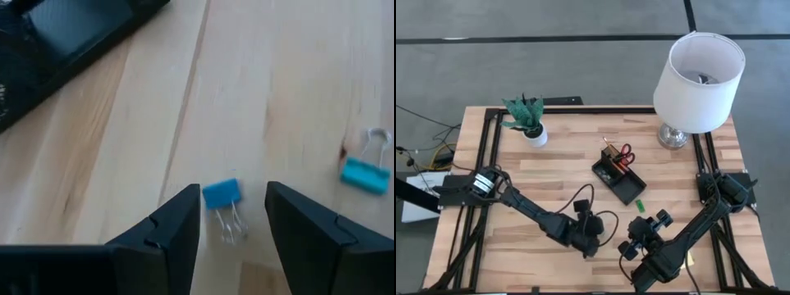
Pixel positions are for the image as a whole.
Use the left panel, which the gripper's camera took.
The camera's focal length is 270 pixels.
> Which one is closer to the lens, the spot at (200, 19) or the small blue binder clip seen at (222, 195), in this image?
The small blue binder clip seen at (222, 195)
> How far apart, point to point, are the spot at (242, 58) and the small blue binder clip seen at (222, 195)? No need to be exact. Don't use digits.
Seven centimetres
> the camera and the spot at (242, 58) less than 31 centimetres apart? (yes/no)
Yes
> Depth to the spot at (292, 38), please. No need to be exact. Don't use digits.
Twelve centimetres
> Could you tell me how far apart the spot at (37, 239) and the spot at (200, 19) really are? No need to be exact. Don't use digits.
Fifteen centimetres
